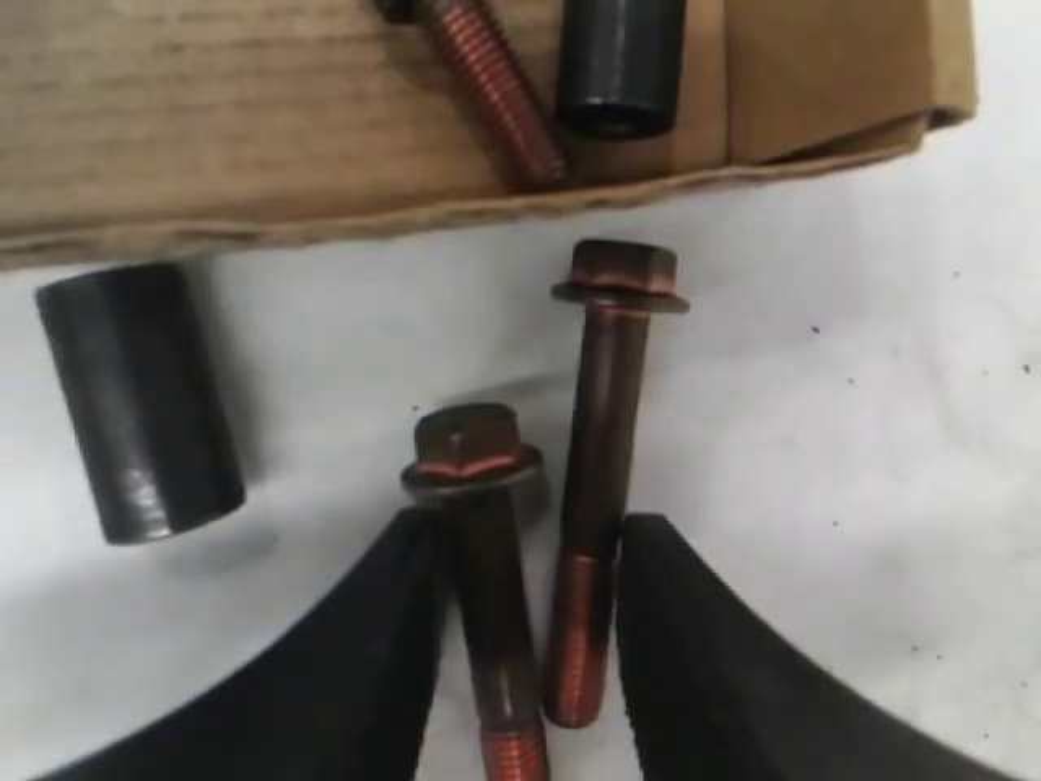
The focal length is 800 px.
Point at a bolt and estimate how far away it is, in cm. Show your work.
Location: (472, 454)
Endpoints: (471, 406), (477, 710)
Size in pixels = sqrt((477 - 471)^2 + (710 - 406)^2) = 304 px
Actual size: about 4.5 cm
Depth = focal length * actual size / size in pixels = 800 * 4.5 / 304 = 11.8 cm
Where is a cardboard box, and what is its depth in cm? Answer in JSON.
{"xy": [171, 126], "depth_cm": 11.2}
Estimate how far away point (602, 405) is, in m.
0.116
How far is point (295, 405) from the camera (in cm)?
11.9
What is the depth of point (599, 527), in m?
0.117
